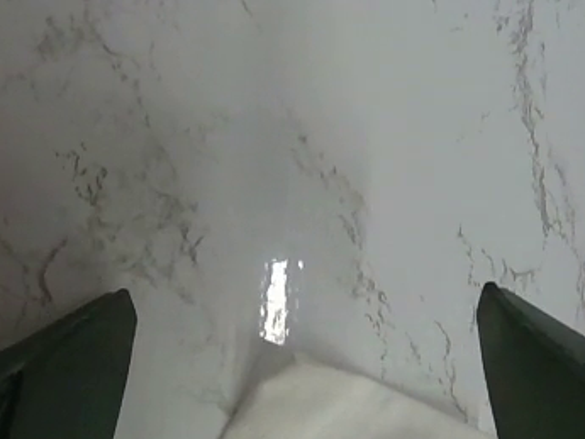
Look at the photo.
Input: Along the viewing direction, how far away is the point at x=568, y=66?
a. 0.908 meters
b. 0.259 meters
c. 0.485 meters
Output: b
Input: Compute the norm of the vector from the point at x=365, y=80 to the point at x=114, y=50.
a. 0.048 meters
b. 0.122 meters
c. 0.076 meters
d. 0.196 meters
Output: c
Input: Is it the point at x=114, y=50 or the point at x=365, y=80 that's closer to the camera?
a. the point at x=114, y=50
b. the point at x=365, y=80
Output: a
Input: distance from camera to the point at x=346, y=400?
a. 0.113 meters
b. 0.202 meters
c. 0.064 meters
d. 0.036 meters
Output: b
Input: How far does the point at x=568, y=66 sit from the point at x=258, y=416?
a. 0.182 meters
b. 0.085 meters
Output: a
Input: Camera-to-point at x=297, y=438 range?
a. 0.111 meters
b. 0.192 meters
Output: b
Input: Estimate the camera's range to the point at x=321, y=94.
a. 0.183 meters
b. 0.089 meters
c. 0.376 meters
d. 0.043 meters
Output: a
Input: What's the distance between the point at x=321, y=94 and the point at x=297, y=438?
a. 0.370 meters
b. 0.098 meters
c. 0.190 meters
Output: b
